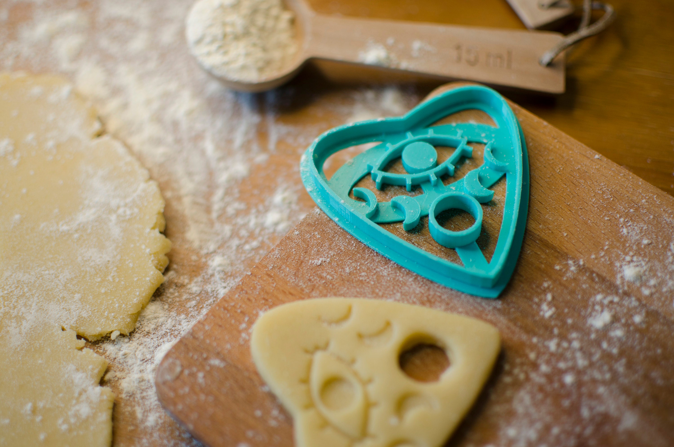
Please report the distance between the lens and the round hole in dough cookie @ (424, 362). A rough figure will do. It's roughly 6 inches from the lens.
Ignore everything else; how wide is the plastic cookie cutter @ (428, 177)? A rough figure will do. Somewhere near 3 inches.
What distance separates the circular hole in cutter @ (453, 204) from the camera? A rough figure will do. Around 7 inches.
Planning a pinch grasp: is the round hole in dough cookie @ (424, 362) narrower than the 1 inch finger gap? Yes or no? Yes
